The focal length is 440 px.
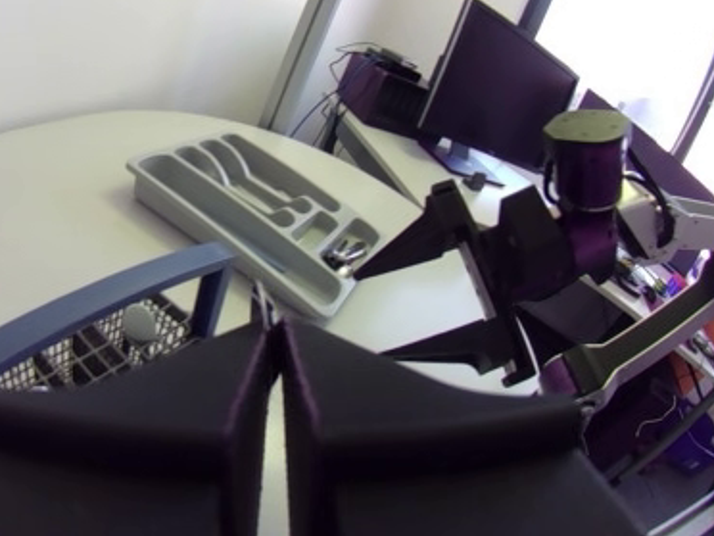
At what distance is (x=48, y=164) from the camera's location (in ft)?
1.743

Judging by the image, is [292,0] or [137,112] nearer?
[137,112]

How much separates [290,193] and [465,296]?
0.379m

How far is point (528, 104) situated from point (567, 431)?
1.606 metres

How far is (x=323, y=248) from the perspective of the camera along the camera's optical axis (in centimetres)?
62.8

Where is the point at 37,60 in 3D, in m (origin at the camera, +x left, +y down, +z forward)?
(0.534, -0.347, 0.529)

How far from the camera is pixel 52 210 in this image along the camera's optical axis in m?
0.473

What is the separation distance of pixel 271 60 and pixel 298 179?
0.728 meters

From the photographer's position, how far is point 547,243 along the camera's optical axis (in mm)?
241

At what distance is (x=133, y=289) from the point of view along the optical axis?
7.52 inches

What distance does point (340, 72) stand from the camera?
1560 mm

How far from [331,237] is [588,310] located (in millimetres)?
2074

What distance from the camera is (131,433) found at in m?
0.035

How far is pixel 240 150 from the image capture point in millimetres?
781

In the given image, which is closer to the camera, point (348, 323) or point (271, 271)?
point (271, 271)

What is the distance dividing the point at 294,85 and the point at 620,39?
1.988 m

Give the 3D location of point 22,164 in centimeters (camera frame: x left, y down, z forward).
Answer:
(49.9, -14.6, 49.8)

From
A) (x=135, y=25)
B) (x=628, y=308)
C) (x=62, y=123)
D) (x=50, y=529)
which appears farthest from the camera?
(x=628, y=308)

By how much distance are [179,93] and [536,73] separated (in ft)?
3.866

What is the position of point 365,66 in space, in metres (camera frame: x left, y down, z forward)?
(-0.048, -0.681, 1.376)

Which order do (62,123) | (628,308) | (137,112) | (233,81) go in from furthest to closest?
1. (628,308)
2. (233,81)
3. (137,112)
4. (62,123)

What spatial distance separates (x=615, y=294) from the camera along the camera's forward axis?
1312mm

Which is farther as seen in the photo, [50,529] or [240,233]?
[240,233]
